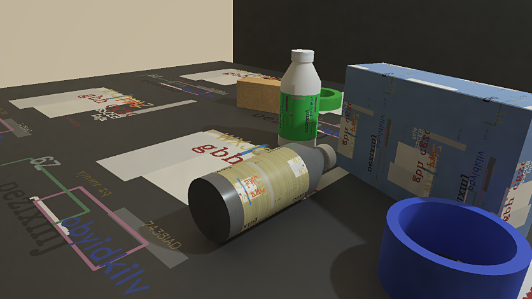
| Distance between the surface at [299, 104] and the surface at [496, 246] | 28 centimetres |
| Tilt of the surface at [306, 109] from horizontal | 90° |
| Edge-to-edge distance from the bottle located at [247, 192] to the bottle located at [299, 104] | 7 centimetres |
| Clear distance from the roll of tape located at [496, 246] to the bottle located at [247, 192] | 9 centimetres |
